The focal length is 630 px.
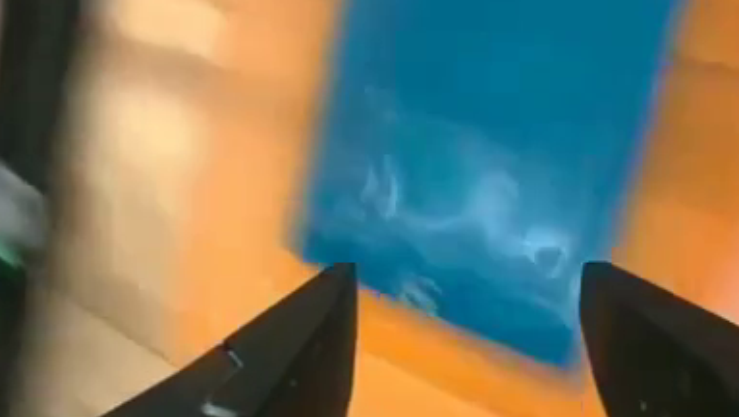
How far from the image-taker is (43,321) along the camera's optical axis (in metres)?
0.421

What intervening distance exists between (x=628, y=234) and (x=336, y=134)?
136 mm

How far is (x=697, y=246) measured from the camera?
0.214m

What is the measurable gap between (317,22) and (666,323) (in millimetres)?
248

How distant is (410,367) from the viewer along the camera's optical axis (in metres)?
0.280

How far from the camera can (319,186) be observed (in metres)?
0.299

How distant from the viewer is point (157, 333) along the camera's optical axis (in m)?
0.366

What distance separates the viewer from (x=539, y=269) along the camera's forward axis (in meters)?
0.245

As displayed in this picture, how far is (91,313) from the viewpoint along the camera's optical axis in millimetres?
395

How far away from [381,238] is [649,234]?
0.375 feet

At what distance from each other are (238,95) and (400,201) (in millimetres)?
106

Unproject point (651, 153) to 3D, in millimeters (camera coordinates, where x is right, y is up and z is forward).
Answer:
(103, 20, 220)

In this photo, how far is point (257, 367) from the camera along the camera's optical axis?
0.071 m

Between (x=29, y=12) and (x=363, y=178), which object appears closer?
(x=363, y=178)

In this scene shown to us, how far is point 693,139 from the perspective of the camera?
0.212 meters

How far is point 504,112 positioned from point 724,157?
0.272 ft

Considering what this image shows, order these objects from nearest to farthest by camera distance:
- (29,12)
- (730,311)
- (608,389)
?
(608,389) < (730,311) < (29,12)

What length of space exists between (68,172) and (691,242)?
1.150ft

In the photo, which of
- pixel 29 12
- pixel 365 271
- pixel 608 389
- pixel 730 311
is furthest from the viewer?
pixel 29 12

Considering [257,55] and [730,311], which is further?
[257,55]

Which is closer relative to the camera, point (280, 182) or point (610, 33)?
point (610, 33)

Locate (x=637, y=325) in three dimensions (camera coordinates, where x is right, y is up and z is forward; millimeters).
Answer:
(36, -15, 80)

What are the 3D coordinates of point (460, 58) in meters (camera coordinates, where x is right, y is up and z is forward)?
(0.038, 0.062, 0.256)
